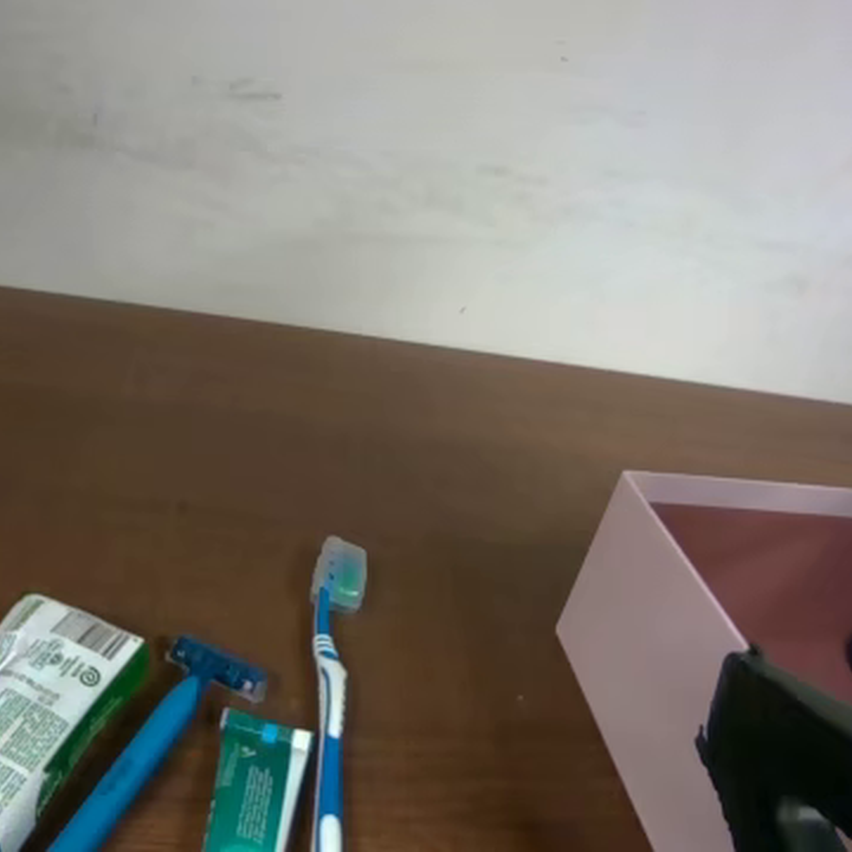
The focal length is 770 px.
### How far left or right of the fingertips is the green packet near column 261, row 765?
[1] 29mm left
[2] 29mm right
[1]

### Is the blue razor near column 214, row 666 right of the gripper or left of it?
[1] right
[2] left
[2]

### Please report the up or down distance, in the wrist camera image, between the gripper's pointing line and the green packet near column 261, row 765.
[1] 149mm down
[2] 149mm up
[1]

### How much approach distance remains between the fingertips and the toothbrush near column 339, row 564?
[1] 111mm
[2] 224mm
[2]

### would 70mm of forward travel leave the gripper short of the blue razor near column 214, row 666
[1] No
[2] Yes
[2]

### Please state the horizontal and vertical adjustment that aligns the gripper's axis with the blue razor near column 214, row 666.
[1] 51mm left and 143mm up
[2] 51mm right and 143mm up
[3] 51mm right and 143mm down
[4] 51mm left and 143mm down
[4]

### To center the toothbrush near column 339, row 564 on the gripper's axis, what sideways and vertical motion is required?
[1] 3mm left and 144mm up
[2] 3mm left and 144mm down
[2]

